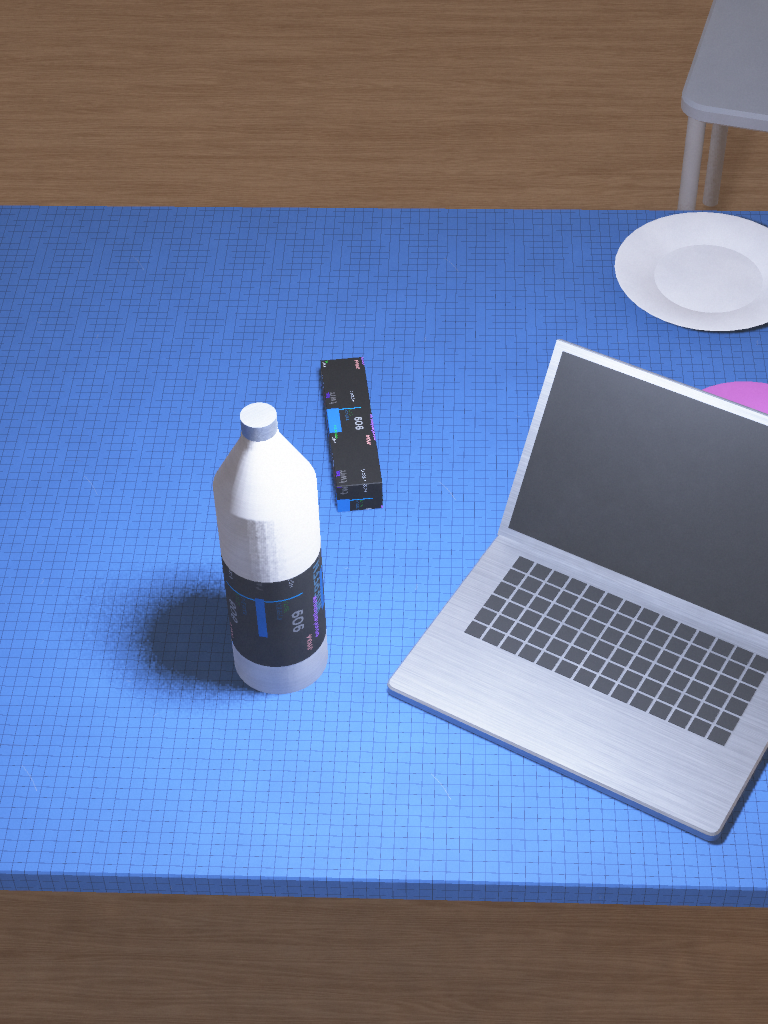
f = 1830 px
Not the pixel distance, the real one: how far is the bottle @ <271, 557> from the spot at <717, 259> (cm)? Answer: 80 centimeters
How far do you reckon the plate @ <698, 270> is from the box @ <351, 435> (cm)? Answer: 49 centimeters
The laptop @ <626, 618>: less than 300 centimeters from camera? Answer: yes
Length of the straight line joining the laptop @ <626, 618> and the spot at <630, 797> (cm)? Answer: 20 centimeters
